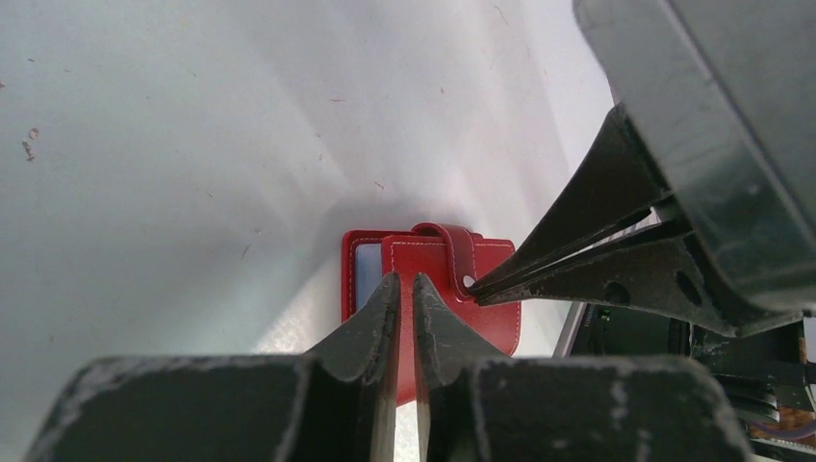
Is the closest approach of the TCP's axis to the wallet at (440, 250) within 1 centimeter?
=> No
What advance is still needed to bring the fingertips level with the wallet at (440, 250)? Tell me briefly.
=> The along-axis distance from the fingertips to the wallet at (440, 250) works out to 1.1 inches.
